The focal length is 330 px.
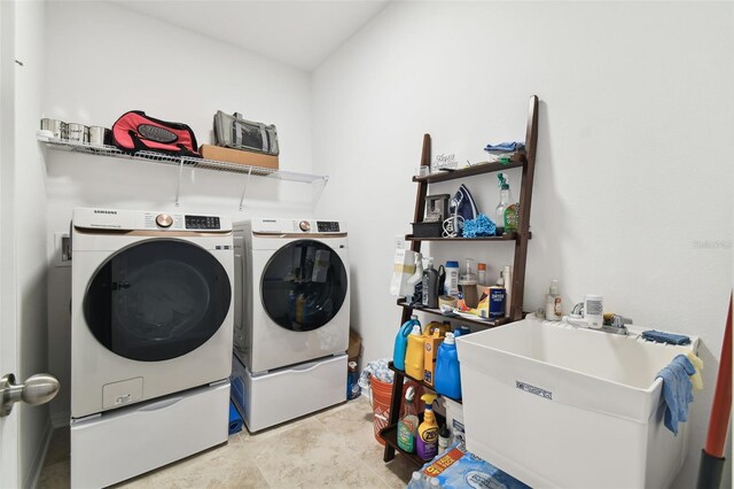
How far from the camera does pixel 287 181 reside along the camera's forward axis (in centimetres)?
293

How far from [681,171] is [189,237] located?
2.09 metres

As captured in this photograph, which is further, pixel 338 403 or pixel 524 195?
pixel 338 403

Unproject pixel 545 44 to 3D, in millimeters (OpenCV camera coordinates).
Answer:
(788, -884, 1440)

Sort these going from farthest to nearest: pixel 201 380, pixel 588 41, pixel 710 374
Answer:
pixel 201 380, pixel 588 41, pixel 710 374

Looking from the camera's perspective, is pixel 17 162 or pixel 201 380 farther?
pixel 201 380

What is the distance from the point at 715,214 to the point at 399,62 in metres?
1.81

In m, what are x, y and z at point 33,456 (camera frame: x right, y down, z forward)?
(-1.60, 1.01, 1.56)

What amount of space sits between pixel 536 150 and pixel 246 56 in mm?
2482

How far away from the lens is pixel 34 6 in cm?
168

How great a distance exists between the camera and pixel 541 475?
91cm

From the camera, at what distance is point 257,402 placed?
196 centimetres

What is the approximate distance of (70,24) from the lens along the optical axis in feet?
6.80

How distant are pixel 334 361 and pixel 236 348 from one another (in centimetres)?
68

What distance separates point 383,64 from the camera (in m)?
2.28

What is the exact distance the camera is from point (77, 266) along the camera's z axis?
145 cm

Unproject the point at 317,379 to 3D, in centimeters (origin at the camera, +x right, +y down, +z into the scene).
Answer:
(-33, 90, 219)

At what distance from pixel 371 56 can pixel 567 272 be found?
6.50 ft

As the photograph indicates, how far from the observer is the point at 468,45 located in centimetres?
175

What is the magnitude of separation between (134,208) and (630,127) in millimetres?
2786

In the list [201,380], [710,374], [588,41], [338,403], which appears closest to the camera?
[710,374]

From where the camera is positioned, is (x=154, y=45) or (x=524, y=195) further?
(x=154, y=45)

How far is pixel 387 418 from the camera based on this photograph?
1863 millimetres
